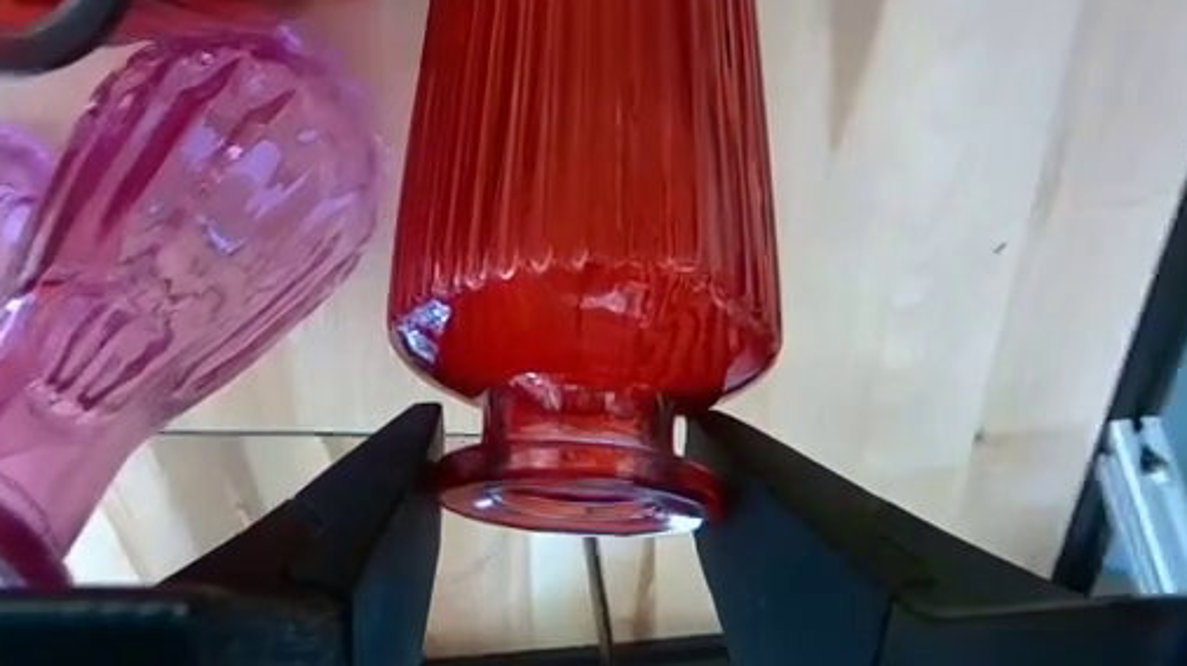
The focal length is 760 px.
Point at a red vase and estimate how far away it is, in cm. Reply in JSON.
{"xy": [582, 306], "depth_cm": 8.9}
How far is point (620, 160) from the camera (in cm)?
9.3
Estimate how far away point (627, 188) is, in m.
0.092
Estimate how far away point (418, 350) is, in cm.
10.0
